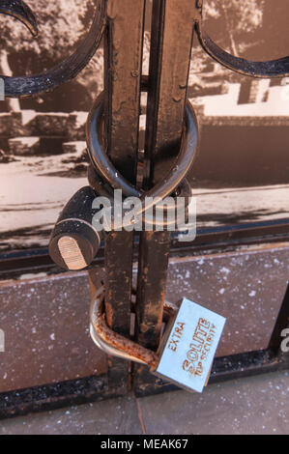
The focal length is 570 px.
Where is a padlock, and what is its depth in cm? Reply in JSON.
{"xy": [174, 345], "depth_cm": 43.6}
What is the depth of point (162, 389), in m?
0.583
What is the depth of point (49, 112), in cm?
58.3
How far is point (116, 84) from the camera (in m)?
0.341
